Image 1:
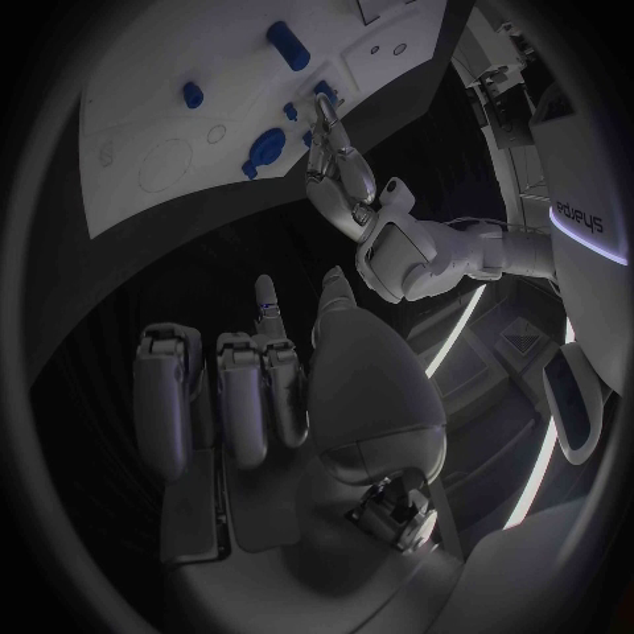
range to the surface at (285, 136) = 23.6 cm.
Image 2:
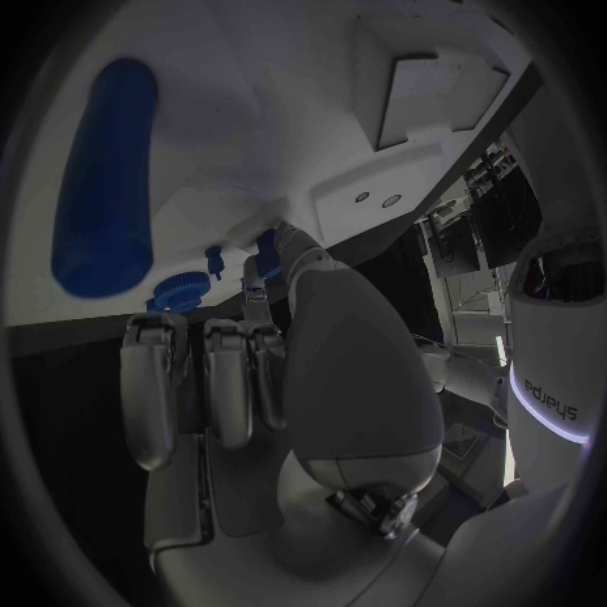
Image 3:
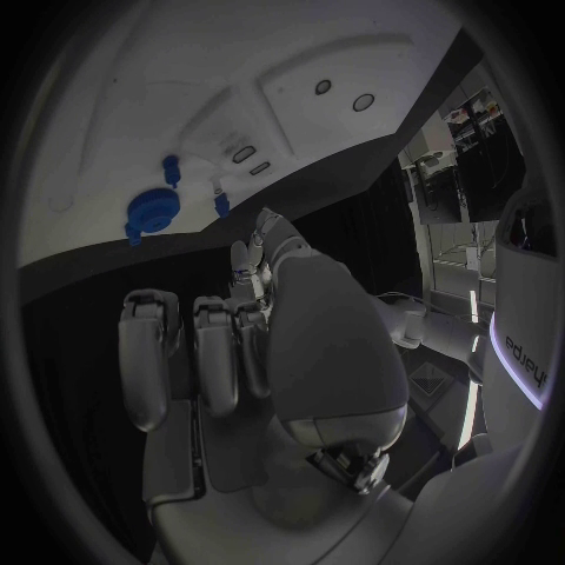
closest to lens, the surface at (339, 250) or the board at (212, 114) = The board at (212, 114).
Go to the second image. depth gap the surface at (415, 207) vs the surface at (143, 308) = 7.1 cm.
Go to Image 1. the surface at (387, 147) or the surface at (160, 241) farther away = The surface at (387, 147).
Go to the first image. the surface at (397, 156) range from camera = 103.1 cm.
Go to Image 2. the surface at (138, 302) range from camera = 13.8 cm.
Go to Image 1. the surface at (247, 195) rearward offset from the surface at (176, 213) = 14.1 cm.
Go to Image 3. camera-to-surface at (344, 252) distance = 122.5 cm.
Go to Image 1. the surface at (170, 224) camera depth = 21.3 cm.
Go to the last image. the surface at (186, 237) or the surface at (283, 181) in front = The surface at (283, 181).
